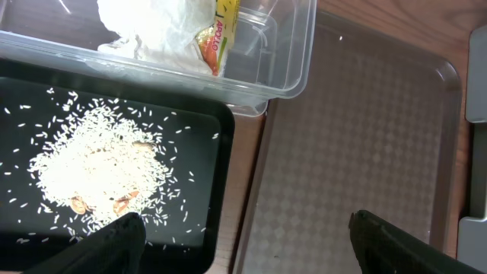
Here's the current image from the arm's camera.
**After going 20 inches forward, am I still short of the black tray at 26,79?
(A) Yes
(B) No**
(B)

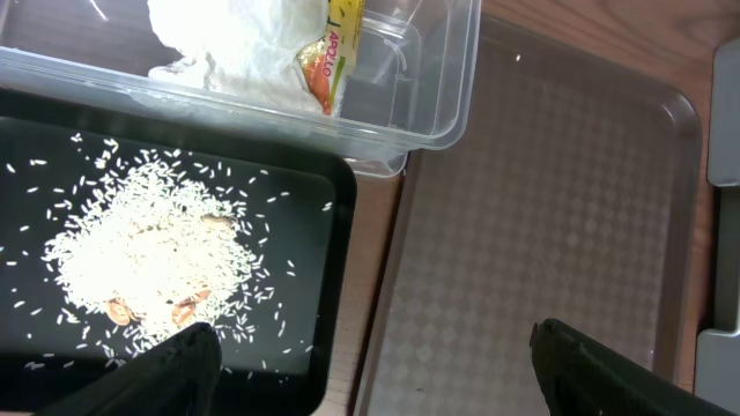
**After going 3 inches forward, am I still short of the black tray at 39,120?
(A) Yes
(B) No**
(A)

